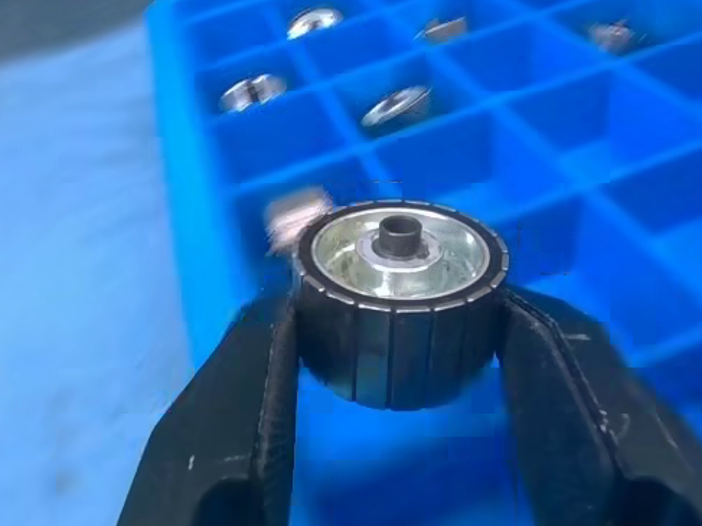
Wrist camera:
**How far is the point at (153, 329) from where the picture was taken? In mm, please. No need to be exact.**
231 mm.

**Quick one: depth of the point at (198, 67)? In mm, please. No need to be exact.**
283 mm.

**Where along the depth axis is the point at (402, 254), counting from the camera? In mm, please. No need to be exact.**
108 mm.

